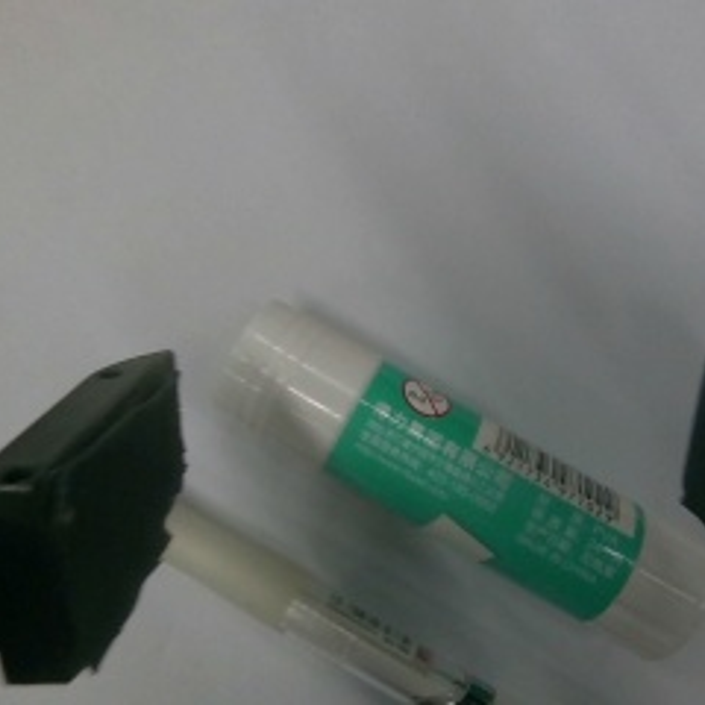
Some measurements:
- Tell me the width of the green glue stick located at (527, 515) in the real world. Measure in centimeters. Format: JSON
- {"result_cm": 2.2}
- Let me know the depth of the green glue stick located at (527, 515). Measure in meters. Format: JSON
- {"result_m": 0.113}
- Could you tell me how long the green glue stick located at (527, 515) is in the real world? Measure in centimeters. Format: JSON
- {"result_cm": 9.6}
